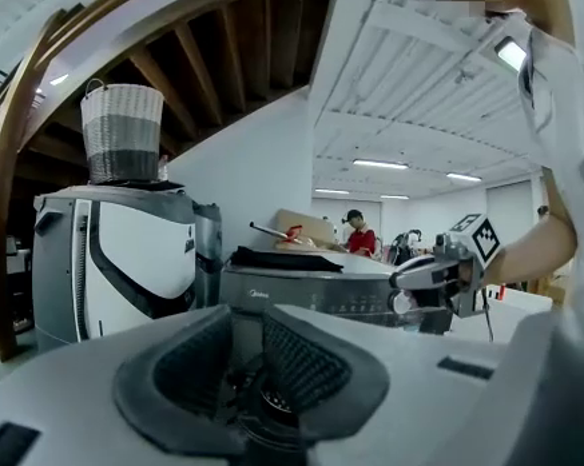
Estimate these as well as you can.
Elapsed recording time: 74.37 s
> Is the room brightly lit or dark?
Brightly lit
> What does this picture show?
A wide-angle view from a gripper shows an indoor workspace with appliances, a wooden staircase overhead and people in the background.
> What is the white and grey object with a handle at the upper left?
It is a woven basket.
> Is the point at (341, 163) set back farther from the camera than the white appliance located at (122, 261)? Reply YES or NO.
YES
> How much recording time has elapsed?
The elapsed recording time is 74.37 s.
